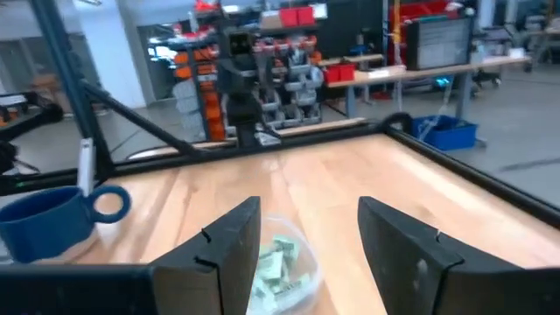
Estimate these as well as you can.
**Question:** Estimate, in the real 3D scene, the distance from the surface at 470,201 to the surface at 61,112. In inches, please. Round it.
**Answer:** Around 41 in.

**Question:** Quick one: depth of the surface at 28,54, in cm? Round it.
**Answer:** Around 433 cm.

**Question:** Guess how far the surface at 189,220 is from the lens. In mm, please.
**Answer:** Around 471 mm.

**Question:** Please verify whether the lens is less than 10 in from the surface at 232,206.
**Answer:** Nope.

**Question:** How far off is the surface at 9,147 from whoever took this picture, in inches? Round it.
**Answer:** Around 26 in.

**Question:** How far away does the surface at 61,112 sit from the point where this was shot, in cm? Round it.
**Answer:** Around 83 cm.

